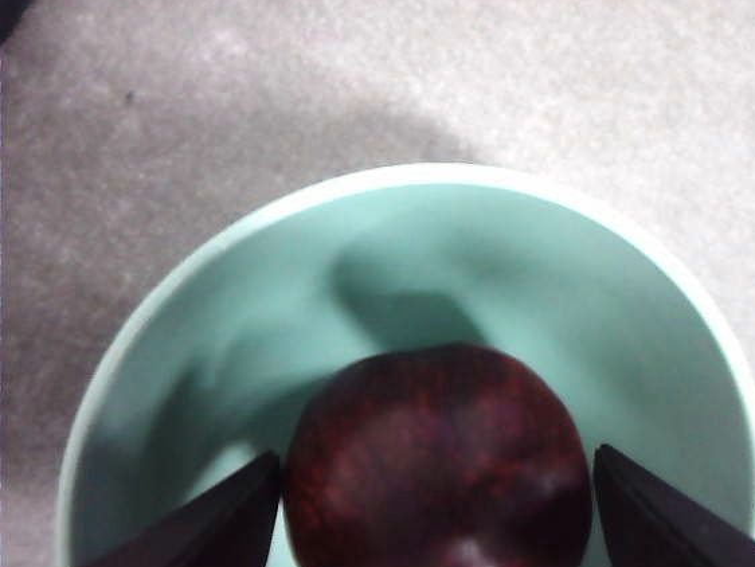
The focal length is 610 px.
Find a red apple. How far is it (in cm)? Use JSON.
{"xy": [437, 489], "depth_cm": 9.6}
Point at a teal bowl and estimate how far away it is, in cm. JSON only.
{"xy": [366, 264], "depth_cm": 13.2}
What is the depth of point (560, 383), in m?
0.155
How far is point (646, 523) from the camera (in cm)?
9.6
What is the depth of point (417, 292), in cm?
14.7
